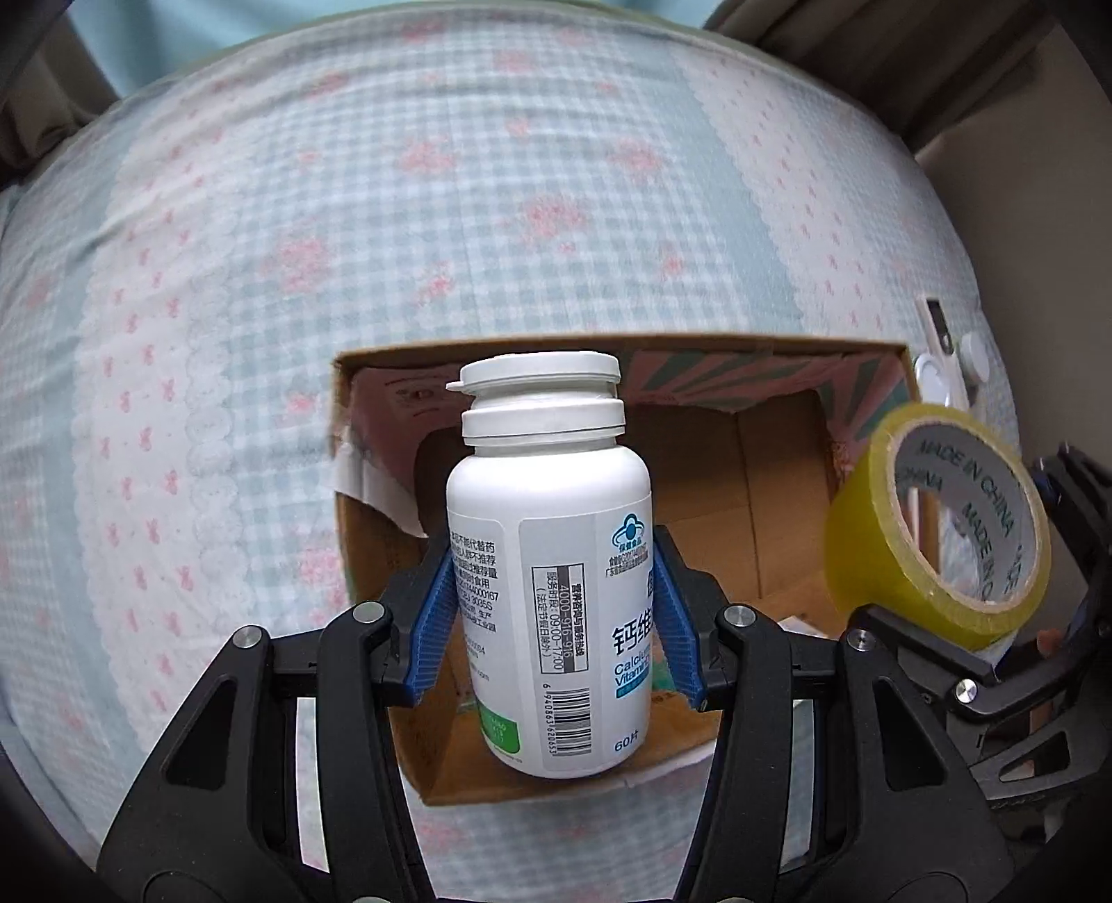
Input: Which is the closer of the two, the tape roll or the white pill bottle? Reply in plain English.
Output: The white pill bottle, by the look of it.
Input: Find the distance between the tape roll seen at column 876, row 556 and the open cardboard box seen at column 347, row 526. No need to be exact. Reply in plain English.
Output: That's roughly 6 inches.
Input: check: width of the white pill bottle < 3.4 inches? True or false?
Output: true
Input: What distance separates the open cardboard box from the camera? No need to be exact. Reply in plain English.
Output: It's roughly 5 inches from the lens.
